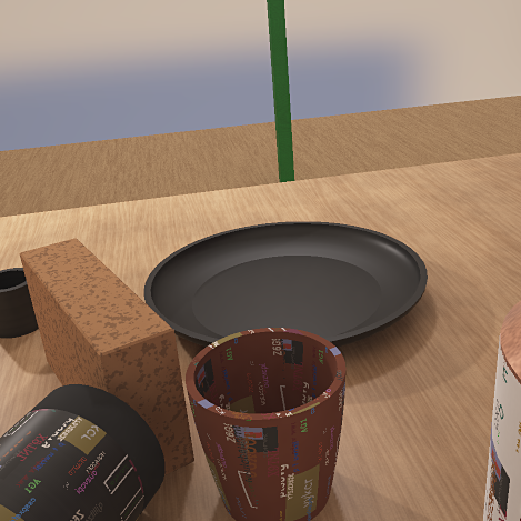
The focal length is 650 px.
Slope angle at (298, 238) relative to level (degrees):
31
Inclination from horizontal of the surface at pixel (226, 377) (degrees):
85
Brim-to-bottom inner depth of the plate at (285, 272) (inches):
0.6
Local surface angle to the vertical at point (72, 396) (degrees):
87
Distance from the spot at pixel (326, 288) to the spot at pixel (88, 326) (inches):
7.3
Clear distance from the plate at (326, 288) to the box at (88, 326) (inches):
1.1
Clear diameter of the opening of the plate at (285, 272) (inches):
6.4
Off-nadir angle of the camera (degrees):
66
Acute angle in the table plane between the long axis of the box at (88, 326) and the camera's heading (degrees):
30
